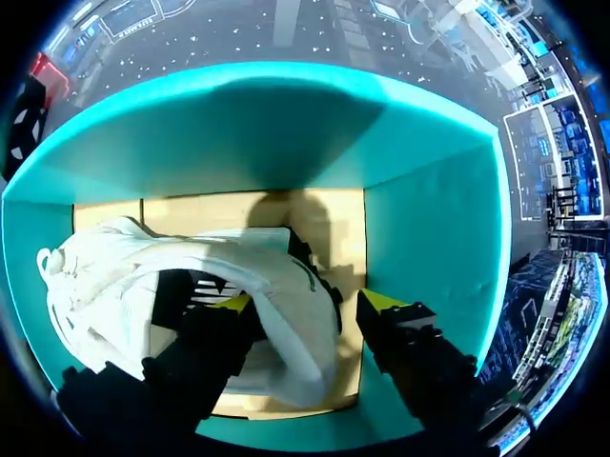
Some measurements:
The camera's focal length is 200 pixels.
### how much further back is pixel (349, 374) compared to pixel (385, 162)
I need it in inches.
3.3

